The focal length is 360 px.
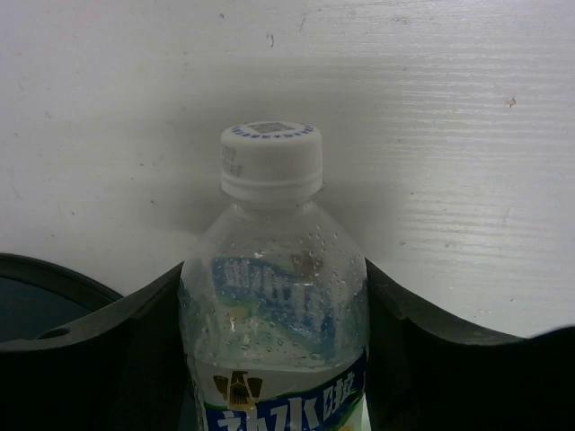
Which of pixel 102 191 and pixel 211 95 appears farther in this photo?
pixel 102 191

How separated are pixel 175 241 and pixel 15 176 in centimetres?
8.2

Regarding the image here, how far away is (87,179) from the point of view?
16.0 centimetres

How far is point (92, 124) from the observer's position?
0.148m

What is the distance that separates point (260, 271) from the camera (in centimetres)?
9.9

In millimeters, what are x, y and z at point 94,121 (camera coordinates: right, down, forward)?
(-81, -40, 147)

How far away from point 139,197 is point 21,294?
0.090m

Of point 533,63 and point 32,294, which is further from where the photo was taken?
point 32,294

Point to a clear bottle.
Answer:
(269, 305)

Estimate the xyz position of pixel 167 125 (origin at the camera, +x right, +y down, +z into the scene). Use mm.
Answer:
(-49, -38, 143)

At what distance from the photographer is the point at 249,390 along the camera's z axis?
0.297ft

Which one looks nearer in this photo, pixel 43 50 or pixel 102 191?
pixel 43 50

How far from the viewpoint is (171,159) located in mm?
149

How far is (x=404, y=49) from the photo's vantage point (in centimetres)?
11.8

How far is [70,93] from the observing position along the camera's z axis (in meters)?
0.144

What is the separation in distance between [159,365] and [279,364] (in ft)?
0.125

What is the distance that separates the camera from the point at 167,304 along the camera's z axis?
0.327ft

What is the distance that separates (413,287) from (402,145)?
0.065 meters
